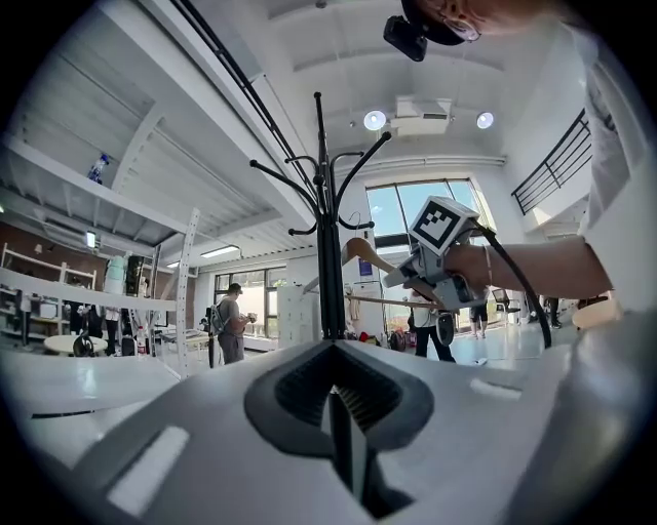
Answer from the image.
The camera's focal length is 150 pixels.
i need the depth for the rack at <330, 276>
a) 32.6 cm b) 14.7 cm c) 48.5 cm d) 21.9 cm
a
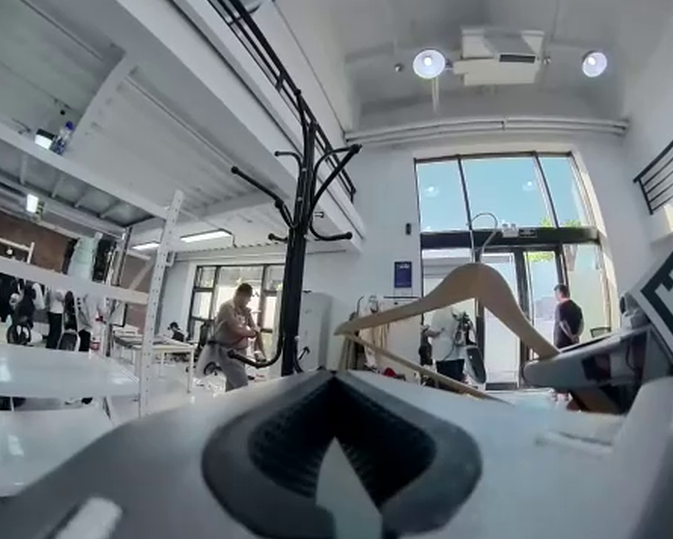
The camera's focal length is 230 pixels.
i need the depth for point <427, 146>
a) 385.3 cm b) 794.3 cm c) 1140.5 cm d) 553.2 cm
a
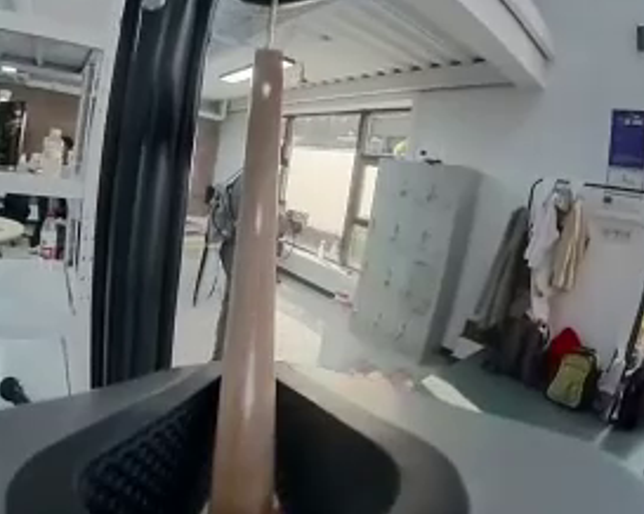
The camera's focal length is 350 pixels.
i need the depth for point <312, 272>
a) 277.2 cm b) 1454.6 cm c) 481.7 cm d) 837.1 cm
c
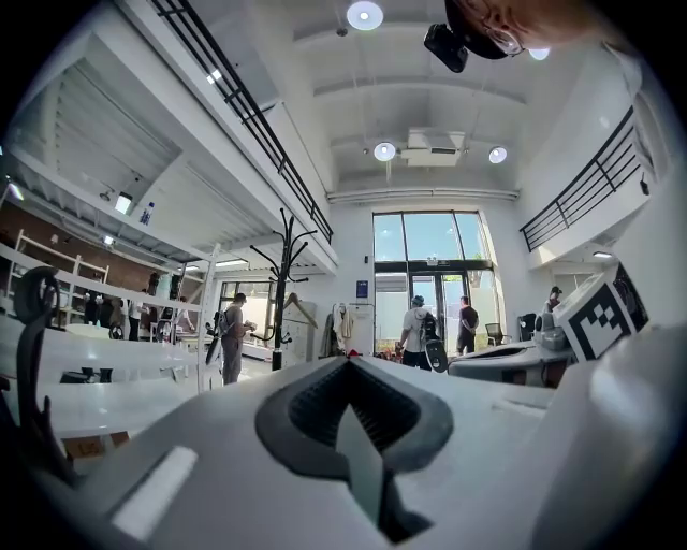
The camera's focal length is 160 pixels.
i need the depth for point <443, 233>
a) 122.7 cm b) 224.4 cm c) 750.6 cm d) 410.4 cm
d
